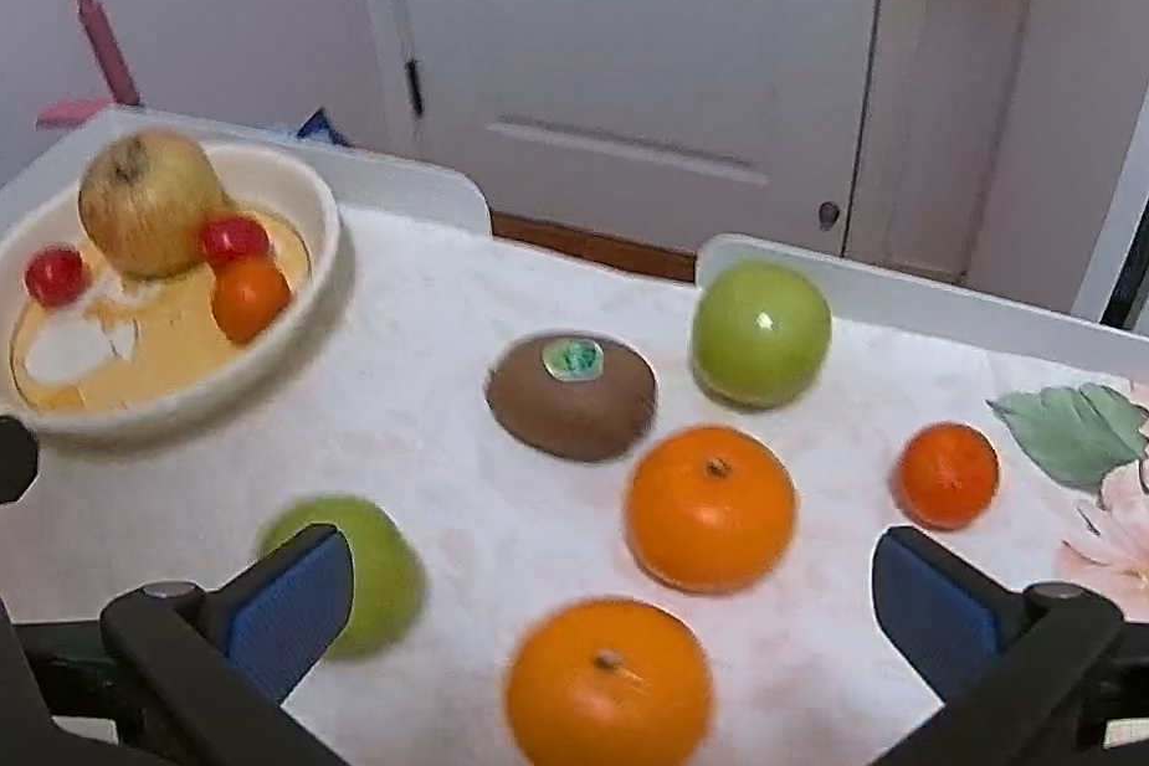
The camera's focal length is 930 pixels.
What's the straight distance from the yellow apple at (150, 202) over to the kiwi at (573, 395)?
About 228 millimeters.
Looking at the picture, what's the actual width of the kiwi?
About 64 millimeters.
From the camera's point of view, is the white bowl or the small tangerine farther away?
The white bowl.
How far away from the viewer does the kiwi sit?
About 338 millimeters.
